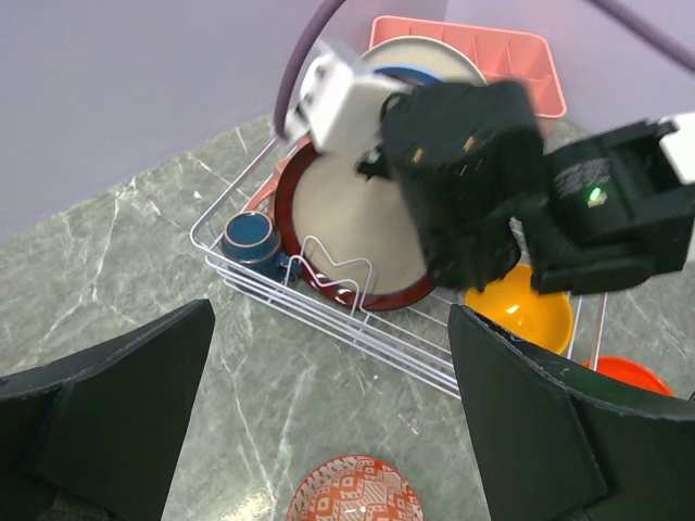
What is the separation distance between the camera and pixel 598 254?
21.4cm

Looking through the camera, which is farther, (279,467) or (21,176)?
(21,176)

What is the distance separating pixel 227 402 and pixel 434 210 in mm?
345

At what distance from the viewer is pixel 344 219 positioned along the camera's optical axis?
1.565 feet

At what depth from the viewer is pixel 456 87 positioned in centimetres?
19.9

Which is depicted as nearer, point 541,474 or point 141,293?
point 541,474

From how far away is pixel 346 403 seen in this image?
1.502 ft

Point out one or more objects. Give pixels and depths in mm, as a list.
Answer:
- navy cup (253, 237): 443 mm
- dish rack (370, 335): 501 mm
- dark-red-rimmed plate (348, 233): 479 mm

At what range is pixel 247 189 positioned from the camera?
2.025ft

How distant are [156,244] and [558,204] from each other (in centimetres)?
49.0

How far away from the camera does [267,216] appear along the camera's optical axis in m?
0.495

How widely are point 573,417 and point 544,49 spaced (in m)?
0.826

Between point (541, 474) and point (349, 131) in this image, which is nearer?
point (541, 474)

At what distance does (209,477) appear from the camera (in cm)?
41.1

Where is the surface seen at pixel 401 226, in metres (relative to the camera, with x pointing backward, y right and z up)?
(-0.457, 0.059, 0.040)

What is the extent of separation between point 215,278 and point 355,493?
0.970 ft

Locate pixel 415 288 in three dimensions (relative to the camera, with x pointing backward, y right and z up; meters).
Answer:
(-0.466, 0.076, -0.027)

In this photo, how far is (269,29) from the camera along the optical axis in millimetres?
622
